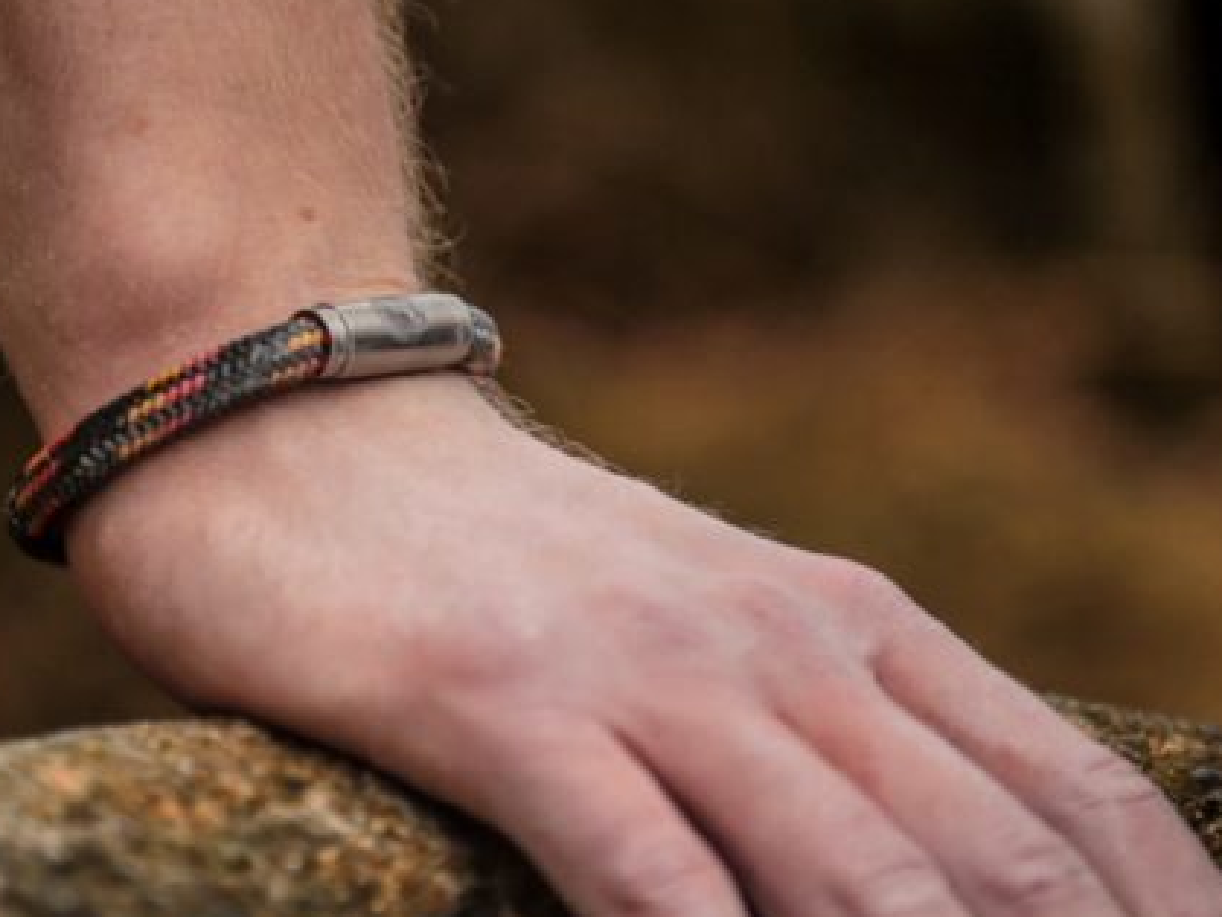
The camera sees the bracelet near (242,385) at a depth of 22 in.
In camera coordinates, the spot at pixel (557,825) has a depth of 19 in.
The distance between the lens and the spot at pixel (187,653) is 21 in.
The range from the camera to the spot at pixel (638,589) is 21 in.
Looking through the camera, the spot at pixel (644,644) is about 20 in away.
